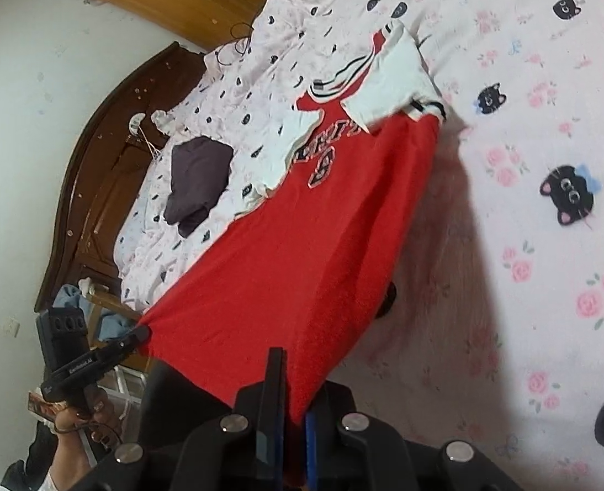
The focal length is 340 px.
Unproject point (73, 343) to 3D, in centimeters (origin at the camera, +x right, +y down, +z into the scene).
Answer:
(-30.7, 12.8, 36.7)

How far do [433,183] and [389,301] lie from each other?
88 millimetres

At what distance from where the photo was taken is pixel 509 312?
147 mm

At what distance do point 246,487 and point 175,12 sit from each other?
2.310 m

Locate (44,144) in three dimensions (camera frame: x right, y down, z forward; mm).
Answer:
(-1407, -590, 1423)

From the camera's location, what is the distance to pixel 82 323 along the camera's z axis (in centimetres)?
40.5

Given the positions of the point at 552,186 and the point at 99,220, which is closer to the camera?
the point at 552,186

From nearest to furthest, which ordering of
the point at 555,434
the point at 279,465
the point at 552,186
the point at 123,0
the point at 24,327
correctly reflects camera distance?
the point at 279,465
the point at 555,434
the point at 552,186
the point at 24,327
the point at 123,0

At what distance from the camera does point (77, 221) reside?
148.5 cm

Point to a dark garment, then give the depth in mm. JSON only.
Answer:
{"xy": [199, 184], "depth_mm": 702}

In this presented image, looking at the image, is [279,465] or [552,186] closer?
[279,465]

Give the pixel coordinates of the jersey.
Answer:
[300, 249]

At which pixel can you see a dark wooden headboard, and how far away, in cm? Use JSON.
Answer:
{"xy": [101, 161], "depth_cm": 156.8}

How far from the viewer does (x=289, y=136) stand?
475 millimetres

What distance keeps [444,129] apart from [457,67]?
0.080 metres

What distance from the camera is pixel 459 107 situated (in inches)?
9.09

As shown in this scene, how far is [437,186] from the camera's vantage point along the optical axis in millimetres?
218

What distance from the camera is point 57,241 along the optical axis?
1411 mm

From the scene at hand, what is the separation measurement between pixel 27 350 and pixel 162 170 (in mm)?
1247

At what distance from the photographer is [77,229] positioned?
4.860ft
